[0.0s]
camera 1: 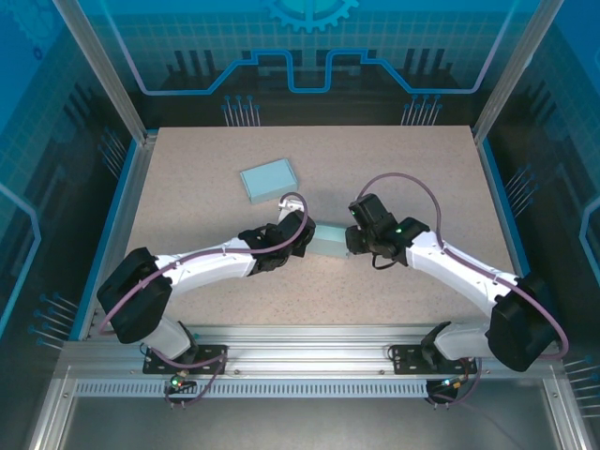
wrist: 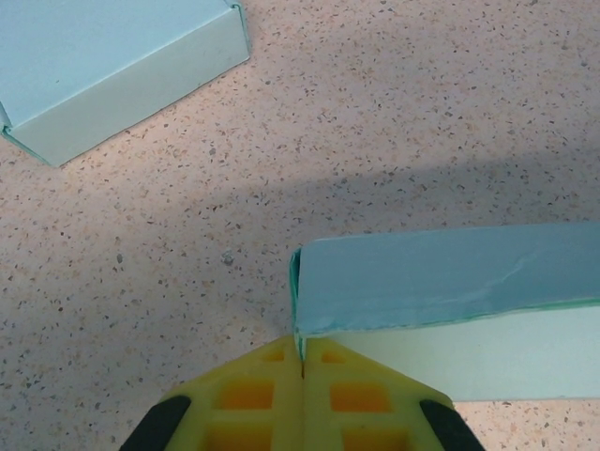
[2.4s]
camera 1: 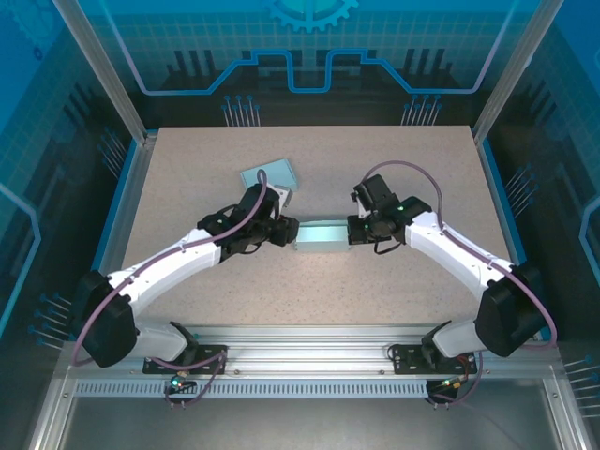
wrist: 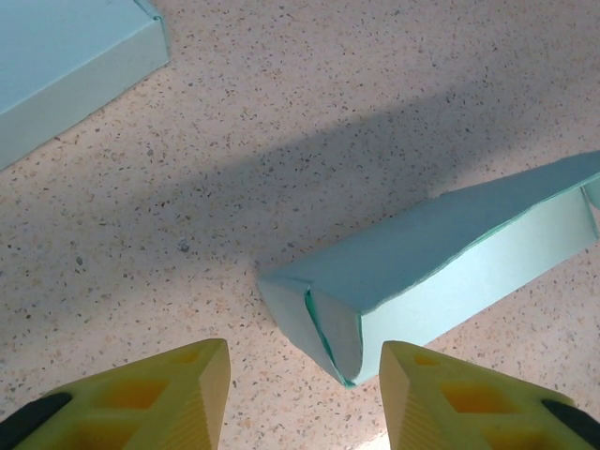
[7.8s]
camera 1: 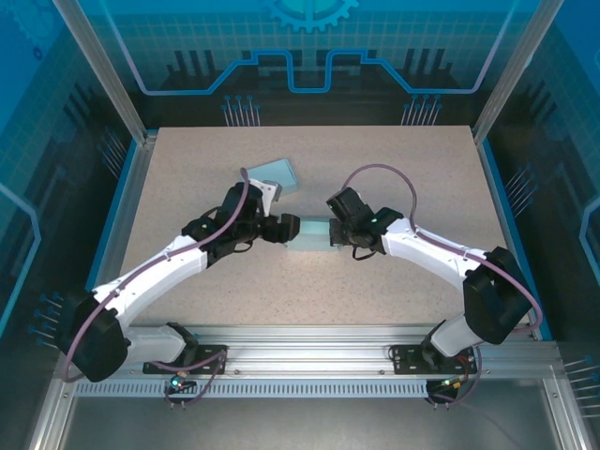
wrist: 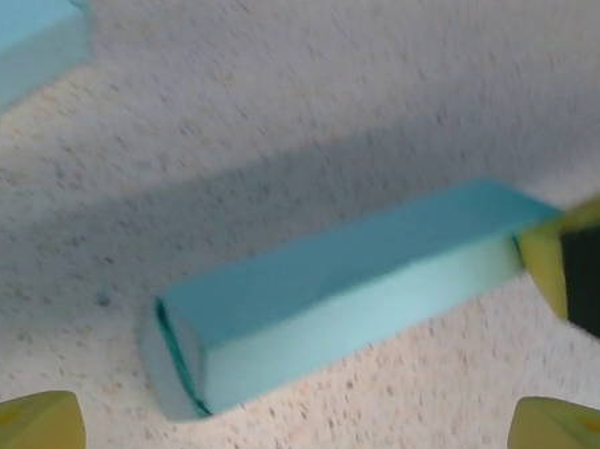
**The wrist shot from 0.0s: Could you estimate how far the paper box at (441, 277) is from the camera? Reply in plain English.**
The z-distance from the camera to the paper box at (441, 277) is 3.5 inches.

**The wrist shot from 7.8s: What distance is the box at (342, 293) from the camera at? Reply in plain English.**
The distance between the lens and the box at (342, 293) is 6.5 inches.

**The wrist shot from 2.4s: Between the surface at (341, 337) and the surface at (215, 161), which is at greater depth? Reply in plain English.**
Of the pair the surface at (341, 337) and the surface at (215, 161), the one farther out is the surface at (215, 161).

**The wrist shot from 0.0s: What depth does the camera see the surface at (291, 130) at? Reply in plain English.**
The surface at (291, 130) lies at roughly 9.3 inches from the camera.

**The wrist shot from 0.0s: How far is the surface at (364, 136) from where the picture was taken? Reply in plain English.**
The z-distance from the camera to the surface at (364, 136) is 9.1 inches.

